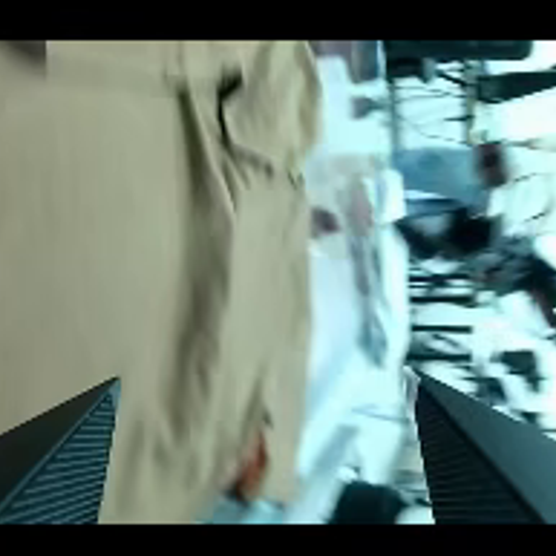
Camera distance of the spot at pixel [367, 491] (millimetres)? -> about 871 mm
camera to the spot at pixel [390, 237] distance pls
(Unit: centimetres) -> about 114.8 cm
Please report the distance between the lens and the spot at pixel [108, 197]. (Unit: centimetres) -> about 45.2 cm
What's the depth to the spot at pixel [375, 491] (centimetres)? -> about 86.9 cm
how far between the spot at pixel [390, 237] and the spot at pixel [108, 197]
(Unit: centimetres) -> about 75.7 cm
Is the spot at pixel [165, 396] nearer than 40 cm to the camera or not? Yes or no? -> no
